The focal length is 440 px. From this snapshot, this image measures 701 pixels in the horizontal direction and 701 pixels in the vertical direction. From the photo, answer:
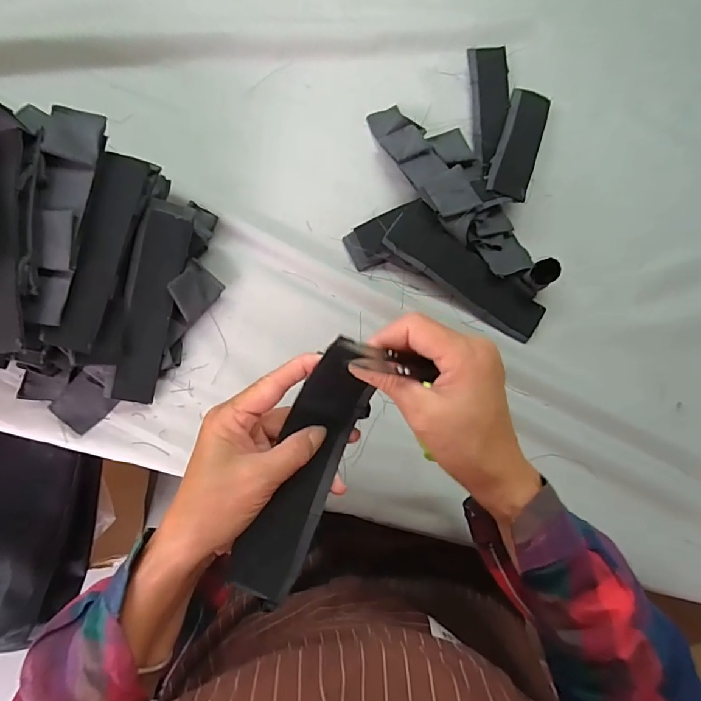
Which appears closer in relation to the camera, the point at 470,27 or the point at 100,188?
the point at 100,188

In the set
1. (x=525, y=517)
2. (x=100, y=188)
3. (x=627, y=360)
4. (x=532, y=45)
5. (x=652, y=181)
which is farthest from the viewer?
(x=532, y=45)

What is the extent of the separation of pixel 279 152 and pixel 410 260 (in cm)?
23.3

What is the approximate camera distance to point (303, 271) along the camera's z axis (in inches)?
19.09

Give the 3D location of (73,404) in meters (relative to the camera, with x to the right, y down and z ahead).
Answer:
(-0.265, 0.052, 0.420)

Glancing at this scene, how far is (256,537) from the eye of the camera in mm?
279

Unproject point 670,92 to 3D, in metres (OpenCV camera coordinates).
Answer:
(0.409, -0.329, 0.559)

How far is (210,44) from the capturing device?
1.881 ft

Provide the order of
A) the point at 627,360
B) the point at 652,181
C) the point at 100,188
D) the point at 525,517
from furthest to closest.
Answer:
the point at 652,181, the point at 627,360, the point at 100,188, the point at 525,517

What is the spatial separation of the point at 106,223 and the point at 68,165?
0.184ft

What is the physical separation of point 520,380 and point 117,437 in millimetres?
407

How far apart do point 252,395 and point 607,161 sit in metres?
0.510

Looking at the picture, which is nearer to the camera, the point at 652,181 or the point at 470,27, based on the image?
the point at 652,181

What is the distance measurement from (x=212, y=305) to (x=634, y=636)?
0.432 metres

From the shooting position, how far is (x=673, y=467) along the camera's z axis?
1.405 feet

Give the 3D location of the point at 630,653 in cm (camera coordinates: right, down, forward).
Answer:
(15.7, 17.0, 24.5)

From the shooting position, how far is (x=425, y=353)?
25.4 centimetres

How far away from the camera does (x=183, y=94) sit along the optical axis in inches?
21.93

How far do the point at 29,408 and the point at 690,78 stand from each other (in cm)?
87.1

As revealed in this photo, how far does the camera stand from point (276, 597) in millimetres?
271

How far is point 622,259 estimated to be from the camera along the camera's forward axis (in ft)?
1.614

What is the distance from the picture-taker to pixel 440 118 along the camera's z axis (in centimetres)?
54.4

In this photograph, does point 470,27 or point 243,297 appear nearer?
point 243,297
